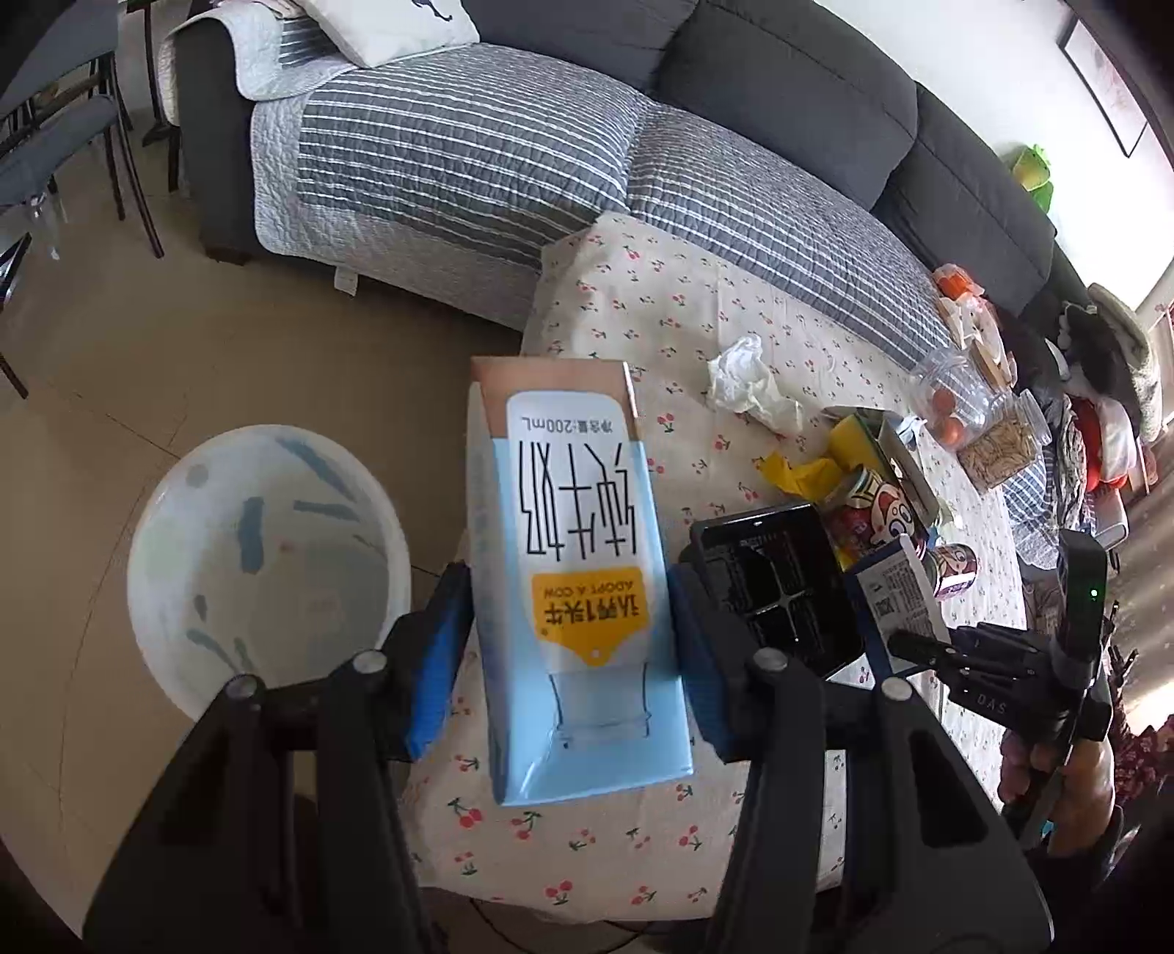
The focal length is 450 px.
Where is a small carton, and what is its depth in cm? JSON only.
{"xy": [585, 693], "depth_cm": 9.1}
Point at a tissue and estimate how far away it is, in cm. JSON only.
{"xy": [739, 376], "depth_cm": 34.3}
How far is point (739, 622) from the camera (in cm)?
8.7
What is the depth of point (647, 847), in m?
0.17
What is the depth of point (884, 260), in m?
0.56
